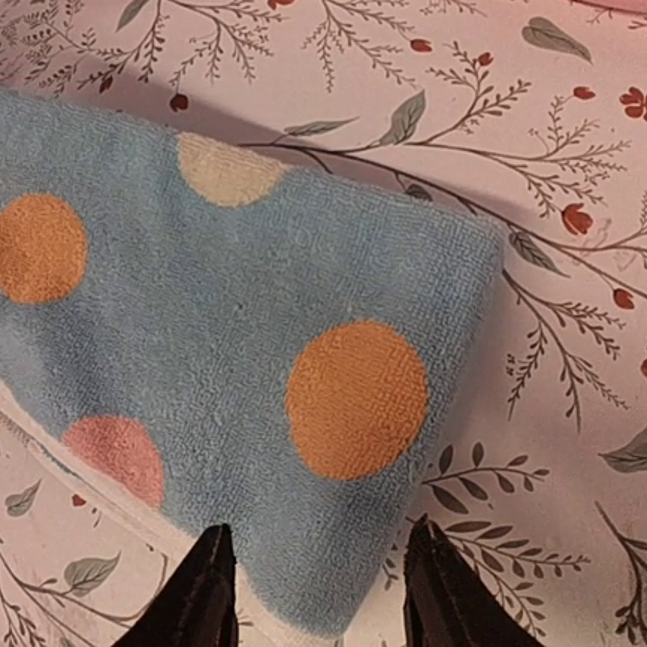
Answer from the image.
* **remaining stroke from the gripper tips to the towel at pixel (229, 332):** 74 mm
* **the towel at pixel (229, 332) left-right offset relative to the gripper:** 27 mm to the left
